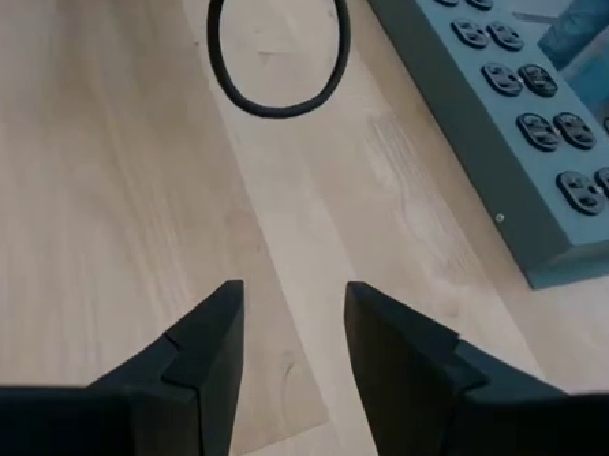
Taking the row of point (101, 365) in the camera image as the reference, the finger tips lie above it.
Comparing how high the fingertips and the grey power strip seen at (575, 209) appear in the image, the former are lower.
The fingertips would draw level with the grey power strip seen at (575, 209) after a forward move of 16 cm.
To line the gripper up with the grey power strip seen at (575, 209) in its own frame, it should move 19 cm to the right and 4 cm down.
